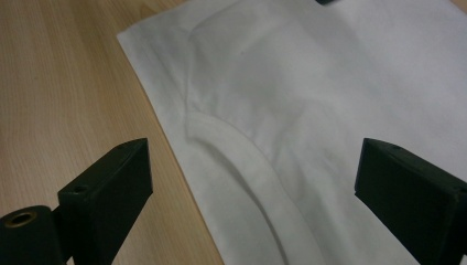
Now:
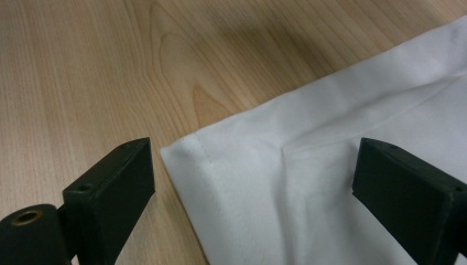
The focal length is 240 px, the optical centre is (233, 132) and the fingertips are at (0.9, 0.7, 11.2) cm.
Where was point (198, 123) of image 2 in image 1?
[140, 18]
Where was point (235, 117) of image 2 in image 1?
[162, 13]
